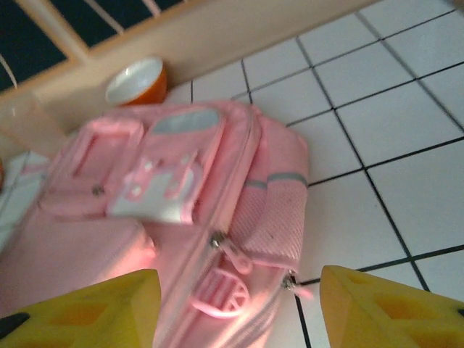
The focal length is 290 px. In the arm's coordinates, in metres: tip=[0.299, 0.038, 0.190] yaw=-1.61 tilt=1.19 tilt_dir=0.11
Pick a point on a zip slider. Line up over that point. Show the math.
Zip slider: pixel (242, 262)
Going straight down, the gripper lands: below the image
Offset right in the image ≈ -0.045 m
Offset up in the image ≈ 0.064 m
Image right, in the arm's axes = (cos(yaw), sin(yaw)) = (cos(-1.61), sin(-1.61)) = (-0.039, -0.999)
Image up, in the arm's axes = (-sin(yaw), cos(yaw)) = (0.999, -0.039)
Move = offset right · image right + offset up · image up = -0.045 · (-0.039, -0.999) + 0.064 · (0.999, -0.039) = (0.066, 0.042) m
New position = tip + move = (0.299, 0.038) + (0.066, 0.042) = (0.365, 0.080) m
Length of the move = √(0.066² + 0.042²) = 0.078 m
Lined up before moving (within 0.02 m)? 0.078 ≥ 0.02, so no
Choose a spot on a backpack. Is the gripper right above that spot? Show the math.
Backpack: pixel (189, 192)
Going straight down, the gripper lands: below the image
Offset right in the image ≈ -0.094 m
Offset up in the image ≈ 0.141 m
Image right, in the arm's axes = (cos(yaw), sin(yaw)) = (cos(-1.61), sin(-1.61)) = (-0.039, -0.999)
Image up, in the arm's axes = (-sin(yaw), cos(yaw)) = (0.999, -0.039)
Move = offset right · image right + offset up · image up = -0.094 · (-0.039, -0.999) + 0.141 · (0.999, -0.039) = (0.145, 0.088) m
New position = tip + move = (0.299, 0.038) + (0.145, 0.088) = (0.444, 0.126) m
Length of the move = √(0.145² + 0.088²) = 0.170 m
Lined up (within 0.02 m)? 0.170 ≥ 0.02, so no
